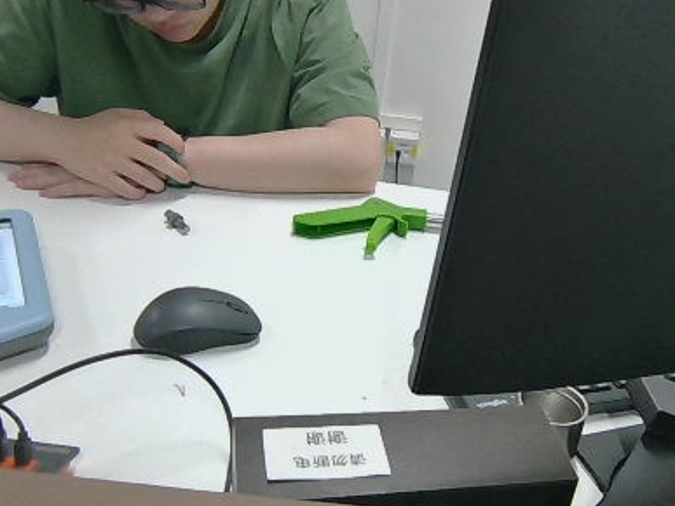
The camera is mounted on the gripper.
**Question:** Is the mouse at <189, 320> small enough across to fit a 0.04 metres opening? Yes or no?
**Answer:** no

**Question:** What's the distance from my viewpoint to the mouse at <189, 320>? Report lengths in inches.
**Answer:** 27.9 inches

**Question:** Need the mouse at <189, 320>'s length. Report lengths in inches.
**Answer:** 4.0 inches

